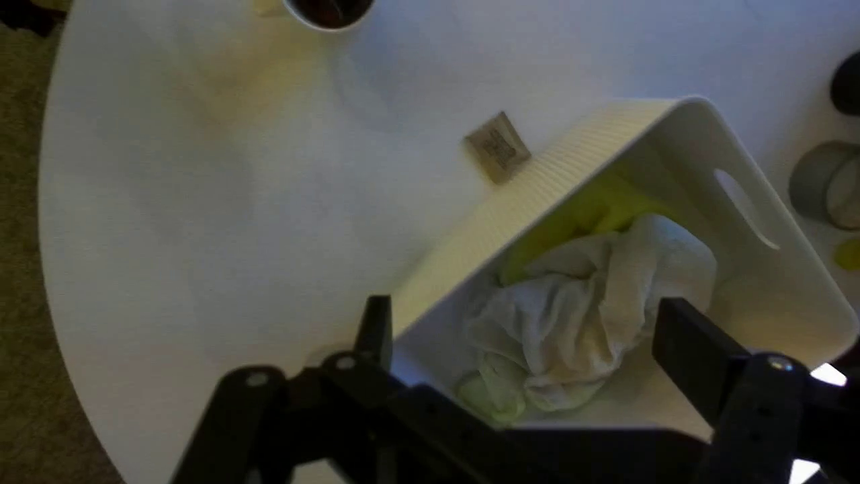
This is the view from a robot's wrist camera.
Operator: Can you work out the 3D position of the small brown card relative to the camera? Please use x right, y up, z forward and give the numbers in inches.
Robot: [2.6, 4.4, 20.8]
